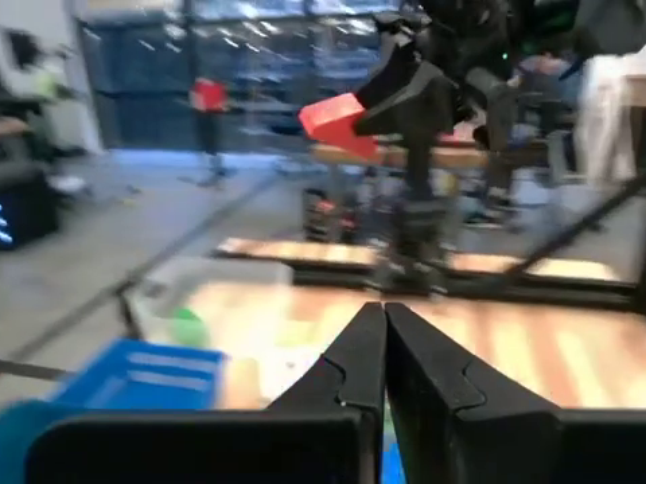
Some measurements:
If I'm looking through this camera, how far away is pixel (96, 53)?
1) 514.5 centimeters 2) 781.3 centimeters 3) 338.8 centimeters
1
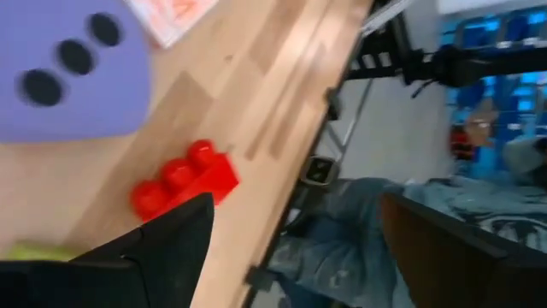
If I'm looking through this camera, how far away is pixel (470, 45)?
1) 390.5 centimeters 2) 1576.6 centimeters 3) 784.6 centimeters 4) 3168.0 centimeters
1
